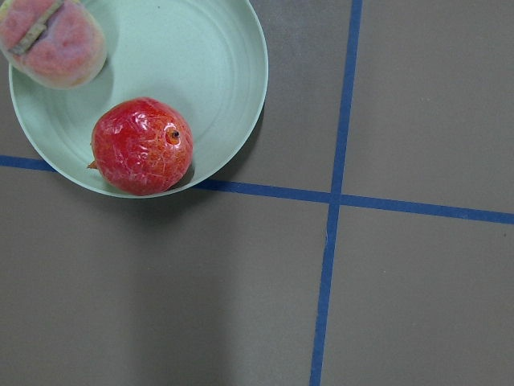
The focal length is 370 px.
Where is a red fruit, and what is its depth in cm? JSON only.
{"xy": [141, 141], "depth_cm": 28.0}
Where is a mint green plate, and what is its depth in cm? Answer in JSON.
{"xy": [193, 55], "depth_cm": 35.6}
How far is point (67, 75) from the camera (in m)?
0.301
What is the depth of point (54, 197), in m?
0.355
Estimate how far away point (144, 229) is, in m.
0.355
